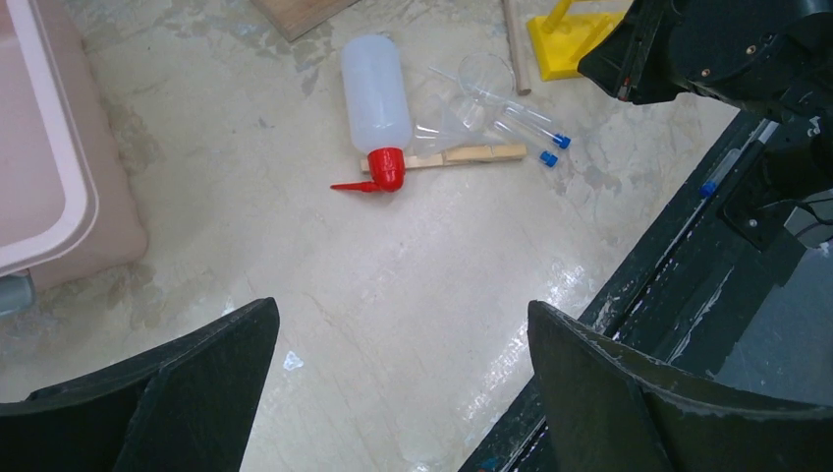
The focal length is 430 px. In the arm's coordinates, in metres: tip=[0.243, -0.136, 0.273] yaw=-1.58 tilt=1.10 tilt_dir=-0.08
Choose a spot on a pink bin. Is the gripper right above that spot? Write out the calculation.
Pink bin: at (71, 228)
Spot straight below the gripper: (372, 334)
Gap right in the picture ≈ -0.179 m
Gap up in the picture ≈ 0.050 m
Picture right, in the arm's axes = (cos(yaw), sin(yaw)) = (cos(-1.58), sin(-1.58)) = (-0.009, -1.000)
Picture up, in the arm's axes = (-sin(yaw), cos(yaw)) = (1.000, -0.009)
Move = gap right * picture right + gap up * picture up = -0.179 * (-0.009, -1.000) + 0.050 * (1.000, -0.009) = (0.052, 0.179) m
Goal = tip + move = (0.243, -0.136) + (0.052, 0.179) = (0.295, 0.043) m
Distance to move = sqrt(0.052^2 + 0.179^2) = 0.186 m
Lined up (within 0.02 m)? 0.186 >= 0.02, so no
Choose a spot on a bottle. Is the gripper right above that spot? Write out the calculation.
Bottle: at (371, 69)
Spot straight below the gripper: (372, 334)
Gap right in the picture ≈ -0.012 m
Gap up in the picture ≈ 0.241 m
Picture right, in the arm's axes = (cos(yaw), sin(yaw)) = (cos(-1.58), sin(-1.58)) = (-0.009, -1.000)
Picture up, in the arm's axes = (-sin(yaw), cos(yaw)) = (1.000, -0.009)
Move = gap right * picture right + gap up * picture up = -0.012 * (-0.009, -1.000) + 0.241 * (1.000, -0.009) = (0.241, 0.010) m
Goal = tip + move = (0.243, -0.136) + (0.241, 0.010) = (0.484, -0.126) m
Distance to move = sqrt(0.241^2 + 0.010^2) = 0.241 m
Lined up (within 0.02 m)? 0.241 >= 0.02, so no
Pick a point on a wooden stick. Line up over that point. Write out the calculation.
Wooden stick: at (470, 154)
Spot straight below the gripper: (372, 334)
Gap right in the picture ≈ 0.093 m
Gap up in the picture ≈ 0.182 m
Picture right, in the arm's axes = (cos(yaw), sin(yaw)) = (cos(-1.58), sin(-1.58)) = (-0.009, -1.000)
Picture up, in the arm's axes = (-sin(yaw), cos(yaw)) = (1.000, -0.009)
Move = gap right * picture right + gap up * picture up = 0.093 * (-0.009, -1.000) + 0.182 * (1.000, -0.009) = (0.181, -0.095) m
Goal = tip + move = (0.243, -0.136) + (0.181, -0.095) = (0.424, -0.231) m
Distance to move = sqrt(0.181^2 + (-0.095)^2) = 0.204 m
Already lined up (within 0.02 m)? 0.204 >= 0.02, so no
